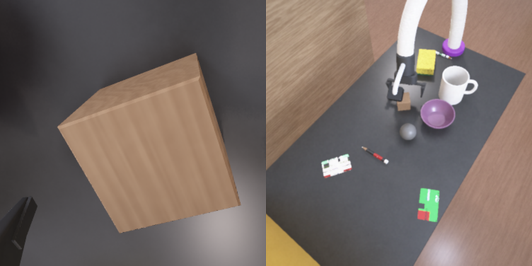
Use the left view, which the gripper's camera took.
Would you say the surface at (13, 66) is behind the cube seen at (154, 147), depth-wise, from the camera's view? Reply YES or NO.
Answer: YES
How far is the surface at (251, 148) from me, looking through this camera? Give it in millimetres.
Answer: 119 millimetres
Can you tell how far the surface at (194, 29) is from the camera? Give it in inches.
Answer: 4.1 inches
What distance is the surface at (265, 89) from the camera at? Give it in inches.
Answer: 4.2 inches
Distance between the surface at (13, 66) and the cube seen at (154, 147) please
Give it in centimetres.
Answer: 8.1 centimetres
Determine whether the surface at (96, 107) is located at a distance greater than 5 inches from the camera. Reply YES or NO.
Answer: NO
